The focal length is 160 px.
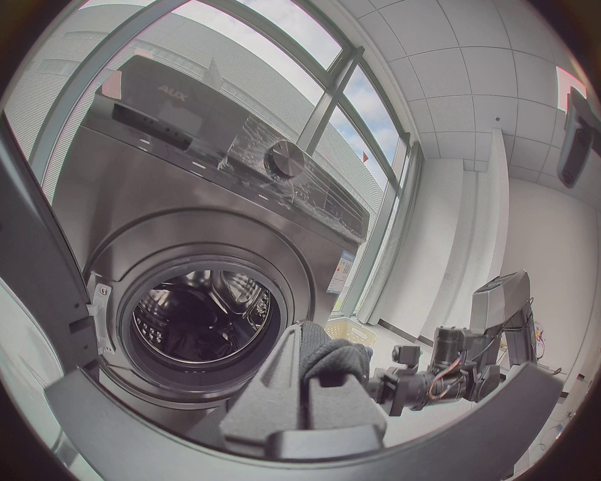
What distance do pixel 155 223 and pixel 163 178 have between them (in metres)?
0.057

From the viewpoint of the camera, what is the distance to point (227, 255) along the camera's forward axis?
0.755ft

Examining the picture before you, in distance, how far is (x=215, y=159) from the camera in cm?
17.8

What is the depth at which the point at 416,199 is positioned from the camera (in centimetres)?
221.2

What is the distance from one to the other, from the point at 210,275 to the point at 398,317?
7.852ft

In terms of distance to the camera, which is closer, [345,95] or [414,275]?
[345,95]

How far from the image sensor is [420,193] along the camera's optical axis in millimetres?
2188

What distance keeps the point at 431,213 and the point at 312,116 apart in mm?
2167

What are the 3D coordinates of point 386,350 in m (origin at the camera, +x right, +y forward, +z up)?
(0.897, 1.368, -1.152)

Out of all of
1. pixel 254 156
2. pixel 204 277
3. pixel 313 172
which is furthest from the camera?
pixel 204 277

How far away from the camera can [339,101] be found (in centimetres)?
112.3

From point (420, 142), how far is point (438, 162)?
0.468 m

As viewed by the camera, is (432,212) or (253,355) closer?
(253,355)

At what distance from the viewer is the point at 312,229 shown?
0.995ft

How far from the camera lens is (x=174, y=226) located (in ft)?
0.581

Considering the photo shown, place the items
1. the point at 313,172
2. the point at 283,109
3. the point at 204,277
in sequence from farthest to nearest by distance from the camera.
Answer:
1. the point at 283,109
2. the point at 204,277
3. the point at 313,172

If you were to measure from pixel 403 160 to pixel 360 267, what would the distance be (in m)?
1.724

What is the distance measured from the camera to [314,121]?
1.053 meters

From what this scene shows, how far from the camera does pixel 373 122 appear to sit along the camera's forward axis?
153.2 cm

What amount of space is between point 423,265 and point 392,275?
1.601 feet

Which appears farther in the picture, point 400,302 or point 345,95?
point 400,302

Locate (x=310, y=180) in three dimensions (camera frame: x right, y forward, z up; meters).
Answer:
(0.017, 0.274, 0.104)

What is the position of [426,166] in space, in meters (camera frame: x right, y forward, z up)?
(2.181, 2.220, 1.278)
